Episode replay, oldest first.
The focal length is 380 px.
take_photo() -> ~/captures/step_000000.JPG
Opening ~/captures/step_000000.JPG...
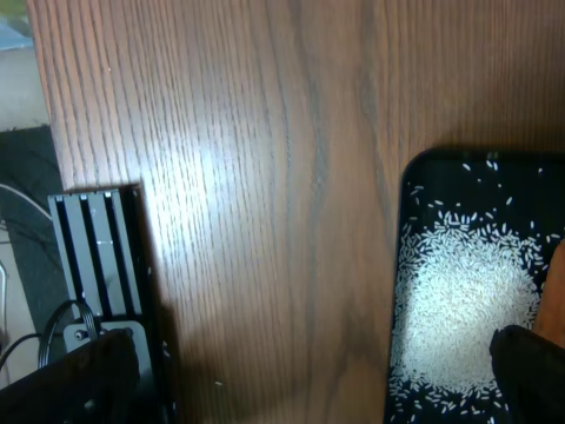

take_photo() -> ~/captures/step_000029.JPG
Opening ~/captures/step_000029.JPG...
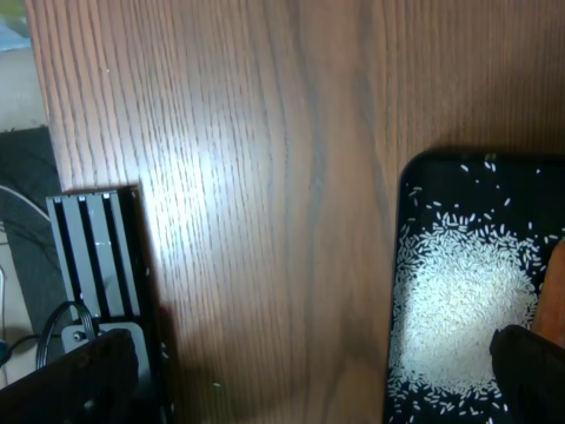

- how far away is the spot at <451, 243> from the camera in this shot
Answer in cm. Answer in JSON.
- {"result_cm": 29.1}
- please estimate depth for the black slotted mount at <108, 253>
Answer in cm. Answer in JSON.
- {"result_cm": 31.5}
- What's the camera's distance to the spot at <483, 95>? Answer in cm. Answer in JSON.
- {"result_cm": 27.1}
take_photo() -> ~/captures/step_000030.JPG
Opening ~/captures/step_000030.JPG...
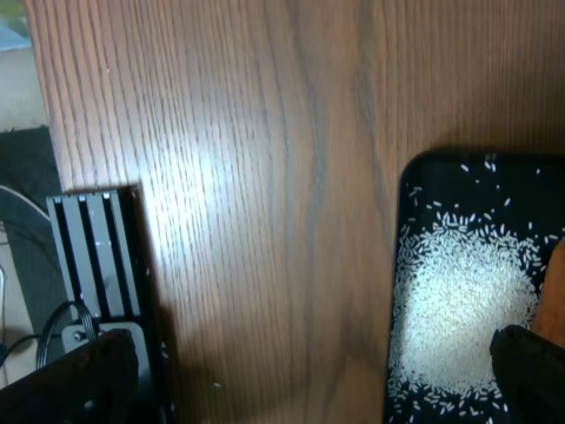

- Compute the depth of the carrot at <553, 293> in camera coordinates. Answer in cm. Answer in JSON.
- {"result_cm": 27.3}
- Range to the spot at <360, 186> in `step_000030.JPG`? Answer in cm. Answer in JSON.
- {"result_cm": 29.6}
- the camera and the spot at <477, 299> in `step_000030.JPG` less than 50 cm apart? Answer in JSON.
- {"result": true}
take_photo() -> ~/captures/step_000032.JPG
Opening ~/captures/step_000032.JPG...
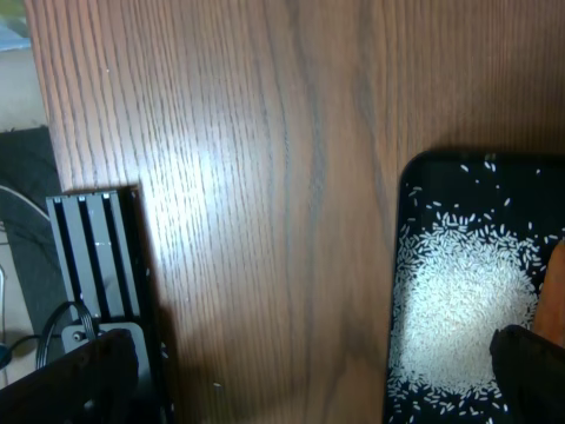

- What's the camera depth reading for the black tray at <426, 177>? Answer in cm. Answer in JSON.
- {"result_cm": 28.4}
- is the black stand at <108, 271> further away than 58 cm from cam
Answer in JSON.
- {"result": false}
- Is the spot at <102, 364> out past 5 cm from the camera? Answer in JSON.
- {"result": true}
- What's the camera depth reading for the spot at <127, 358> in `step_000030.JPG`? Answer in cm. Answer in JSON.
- {"result_cm": 9.9}
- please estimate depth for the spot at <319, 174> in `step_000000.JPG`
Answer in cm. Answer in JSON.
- {"result_cm": 29.9}
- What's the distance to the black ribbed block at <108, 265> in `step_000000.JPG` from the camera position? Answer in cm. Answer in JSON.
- {"result_cm": 31.9}
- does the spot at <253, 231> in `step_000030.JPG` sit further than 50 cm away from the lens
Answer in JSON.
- {"result": false}
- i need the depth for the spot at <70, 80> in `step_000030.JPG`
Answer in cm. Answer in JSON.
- {"result_cm": 31.1}
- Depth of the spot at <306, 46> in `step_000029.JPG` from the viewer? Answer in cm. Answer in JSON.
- {"result_cm": 28.2}
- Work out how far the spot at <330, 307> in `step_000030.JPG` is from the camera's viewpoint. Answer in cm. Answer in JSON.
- {"result_cm": 31.8}
